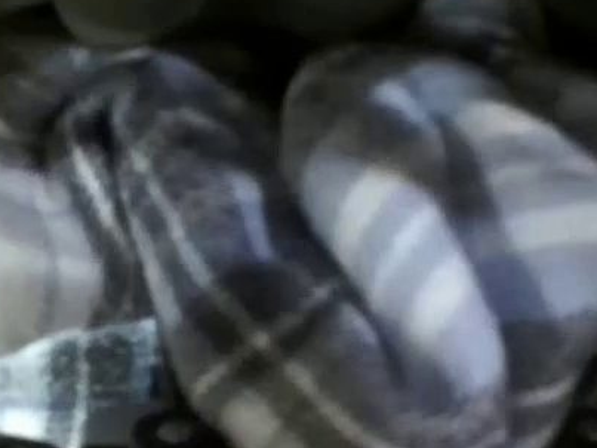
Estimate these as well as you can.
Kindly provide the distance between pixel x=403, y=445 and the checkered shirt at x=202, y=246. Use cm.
It's about 3.3 centimeters.
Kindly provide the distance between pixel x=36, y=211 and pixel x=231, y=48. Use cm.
It's about 3.6 centimeters.
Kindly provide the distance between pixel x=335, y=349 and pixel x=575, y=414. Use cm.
It's about 3.2 centimeters.
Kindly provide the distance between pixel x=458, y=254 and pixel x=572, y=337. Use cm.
It's about 1.7 centimeters.
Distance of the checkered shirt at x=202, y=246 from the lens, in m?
I'd say 0.131 meters.
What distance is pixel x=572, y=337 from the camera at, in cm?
About 13.3 centimeters from the camera.
